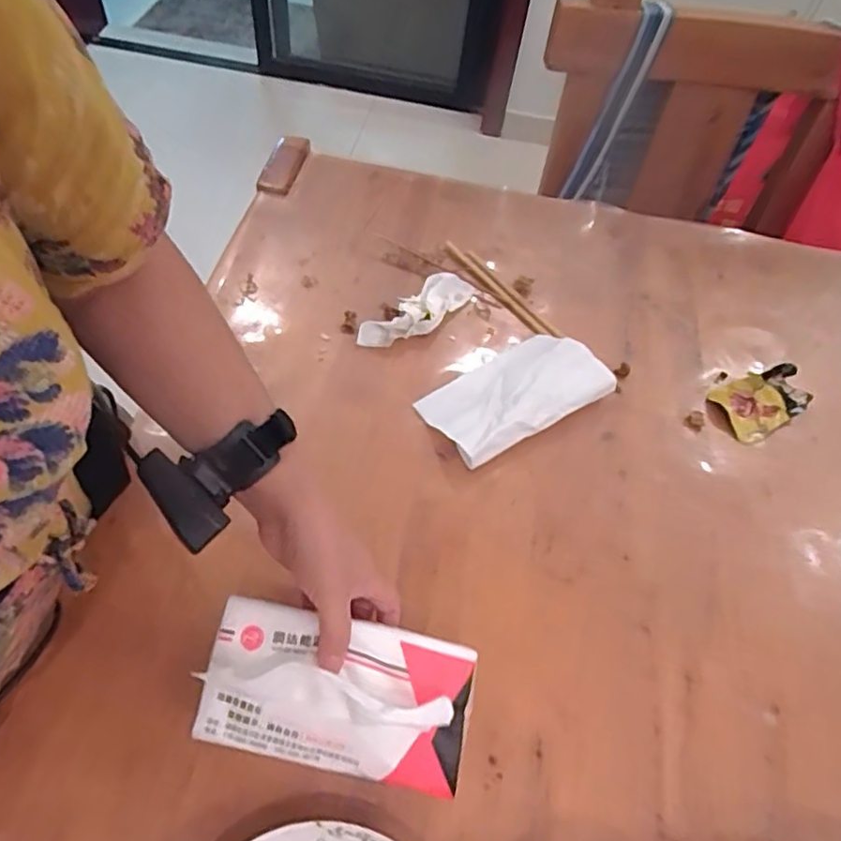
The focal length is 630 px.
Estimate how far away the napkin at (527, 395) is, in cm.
62.9
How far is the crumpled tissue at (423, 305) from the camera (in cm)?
68.6
